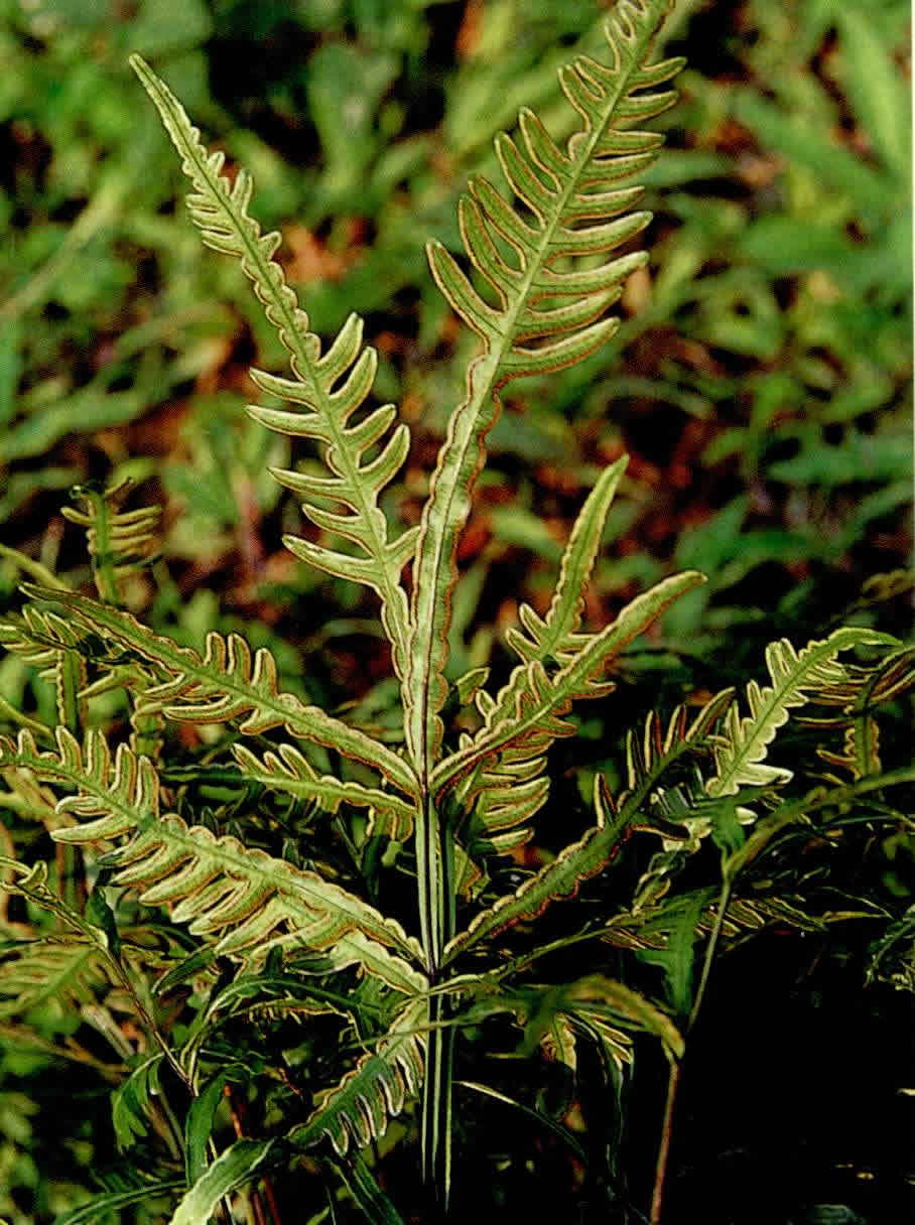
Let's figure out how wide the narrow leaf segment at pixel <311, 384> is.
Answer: 26 mm
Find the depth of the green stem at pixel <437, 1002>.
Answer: 446 mm
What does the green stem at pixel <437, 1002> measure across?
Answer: 4 mm
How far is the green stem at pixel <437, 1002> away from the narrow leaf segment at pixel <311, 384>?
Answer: 127 mm
